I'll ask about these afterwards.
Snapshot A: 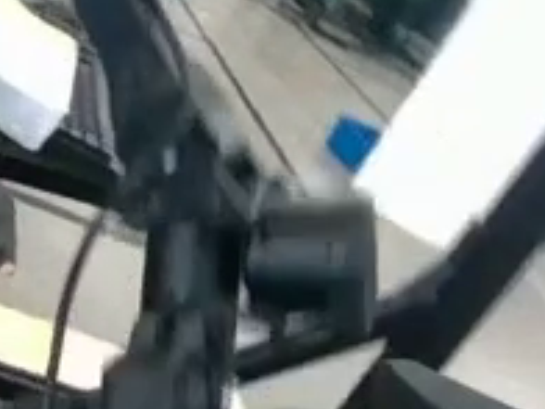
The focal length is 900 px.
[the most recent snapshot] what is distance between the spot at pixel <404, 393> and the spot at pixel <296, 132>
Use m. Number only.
4.76
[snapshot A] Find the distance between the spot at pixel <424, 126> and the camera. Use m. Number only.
4.50
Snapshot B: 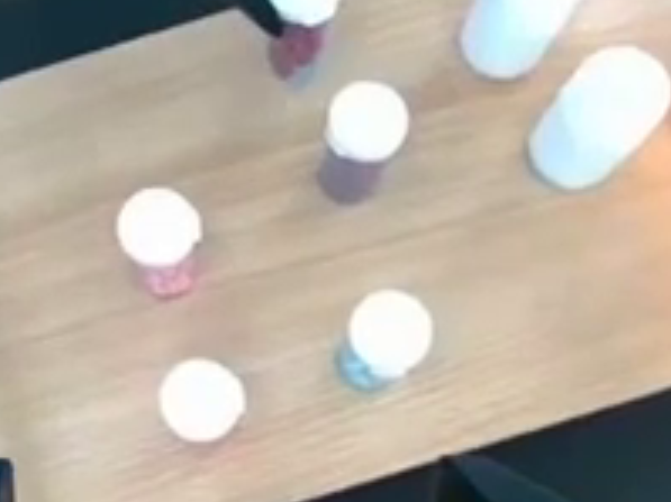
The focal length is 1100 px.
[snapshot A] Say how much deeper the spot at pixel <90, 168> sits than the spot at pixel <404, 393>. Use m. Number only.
0.85
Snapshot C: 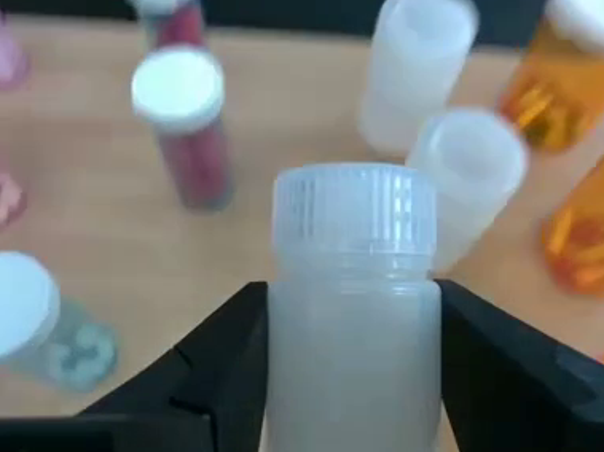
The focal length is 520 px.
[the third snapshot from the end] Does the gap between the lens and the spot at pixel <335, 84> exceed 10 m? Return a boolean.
False
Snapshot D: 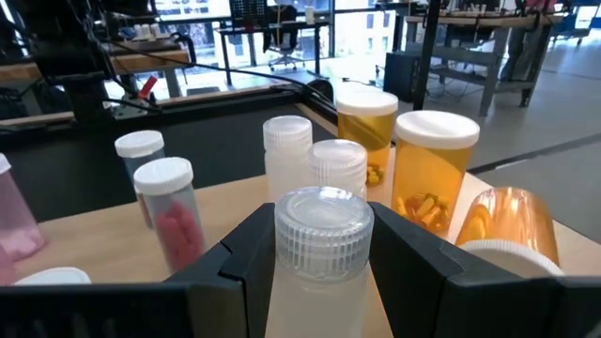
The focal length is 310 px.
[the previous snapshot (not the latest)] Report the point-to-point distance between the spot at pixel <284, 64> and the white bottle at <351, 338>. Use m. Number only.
0.17
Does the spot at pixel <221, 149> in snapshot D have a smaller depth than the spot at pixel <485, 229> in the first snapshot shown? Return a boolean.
True
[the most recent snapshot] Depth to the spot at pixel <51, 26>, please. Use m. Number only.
0.33
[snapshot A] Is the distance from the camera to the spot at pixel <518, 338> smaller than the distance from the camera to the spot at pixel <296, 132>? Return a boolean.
True
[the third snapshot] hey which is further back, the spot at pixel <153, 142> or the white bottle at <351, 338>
spot at pixel <153, 142>
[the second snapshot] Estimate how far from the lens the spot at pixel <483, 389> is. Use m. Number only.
0.42
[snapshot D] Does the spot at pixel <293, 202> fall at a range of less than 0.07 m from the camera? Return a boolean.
False
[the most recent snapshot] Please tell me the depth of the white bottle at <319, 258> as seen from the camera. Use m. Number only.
0.09
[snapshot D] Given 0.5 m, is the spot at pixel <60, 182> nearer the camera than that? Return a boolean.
True
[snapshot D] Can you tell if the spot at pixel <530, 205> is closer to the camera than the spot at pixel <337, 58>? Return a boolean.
True
